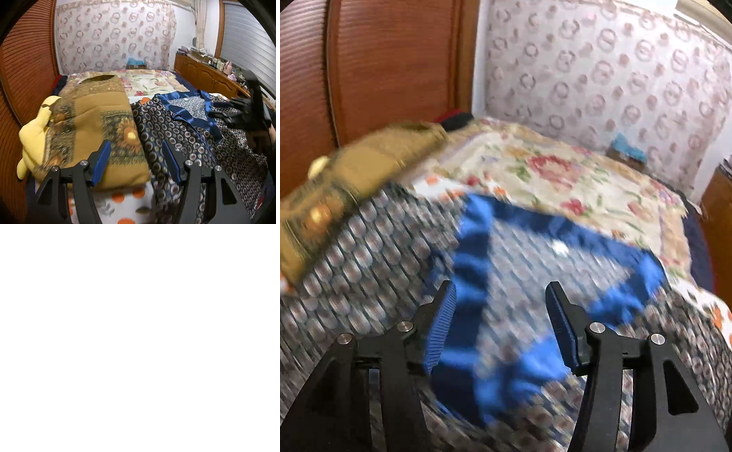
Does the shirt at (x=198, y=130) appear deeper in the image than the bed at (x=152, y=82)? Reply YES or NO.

NO.

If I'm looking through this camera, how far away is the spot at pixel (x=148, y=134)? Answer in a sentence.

Along the camera's viewing axis, the spot at pixel (x=148, y=134) is 18.7 cm out.

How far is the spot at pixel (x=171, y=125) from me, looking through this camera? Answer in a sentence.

The distance between the camera and the spot at pixel (x=171, y=125) comes out to 24.2 cm.

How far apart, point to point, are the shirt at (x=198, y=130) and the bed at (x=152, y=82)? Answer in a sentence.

distance from the shirt at (x=198, y=130) to the bed at (x=152, y=82) is roughly 94.2 cm

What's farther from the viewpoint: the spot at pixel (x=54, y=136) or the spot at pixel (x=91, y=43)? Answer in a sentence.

Between the spot at pixel (x=54, y=136) and the spot at pixel (x=91, y=43), the more distant from the lens is the spot at pixel (x=91, y=43).

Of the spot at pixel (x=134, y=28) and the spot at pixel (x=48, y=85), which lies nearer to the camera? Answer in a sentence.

In the depth comparison of the spot at pixel (x=134, y=28) and the spot at pixel (x=48, y=85), the closer one is the spot at pixel (x=48, y=85).

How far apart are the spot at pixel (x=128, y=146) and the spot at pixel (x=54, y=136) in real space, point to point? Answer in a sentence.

As the crow flies, the spot at pixel (x=128, y=146) to the spot at pixel (x=54, y=136) is 15.8 cm.

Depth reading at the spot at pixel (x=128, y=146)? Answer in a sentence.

Looking through the camera, the spot at pixel (x=128, y=146) is about 14.9 cm away.

